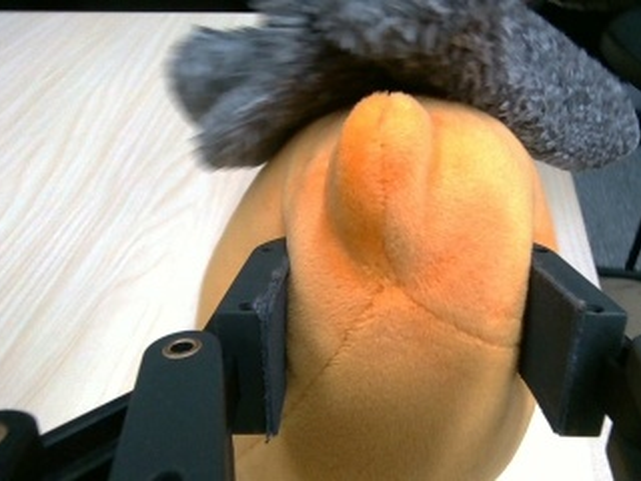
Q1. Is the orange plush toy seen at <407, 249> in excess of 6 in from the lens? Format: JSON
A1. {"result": false}

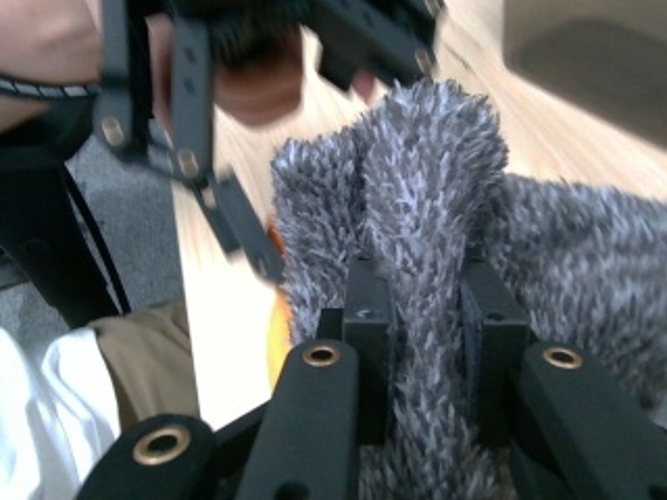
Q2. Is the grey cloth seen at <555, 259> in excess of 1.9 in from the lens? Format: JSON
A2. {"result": true}

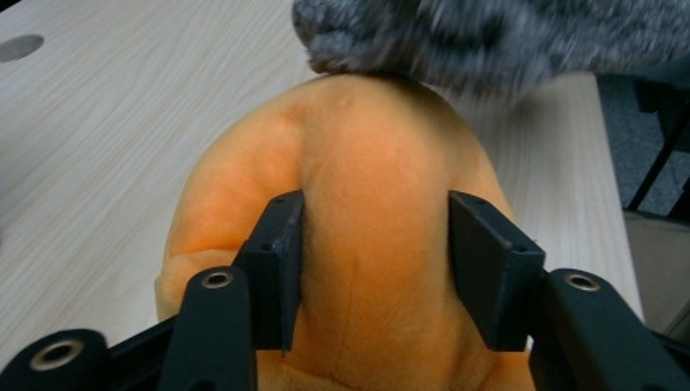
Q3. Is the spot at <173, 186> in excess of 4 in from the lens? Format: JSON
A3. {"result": true}

